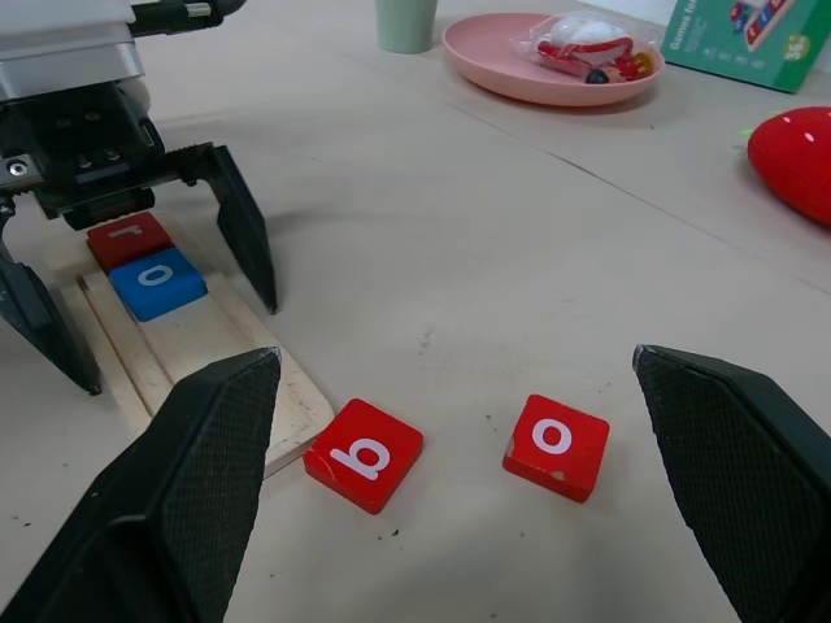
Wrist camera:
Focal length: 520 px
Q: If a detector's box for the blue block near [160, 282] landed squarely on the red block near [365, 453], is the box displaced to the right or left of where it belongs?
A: Right
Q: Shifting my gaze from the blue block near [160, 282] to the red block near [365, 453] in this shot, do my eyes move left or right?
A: Right
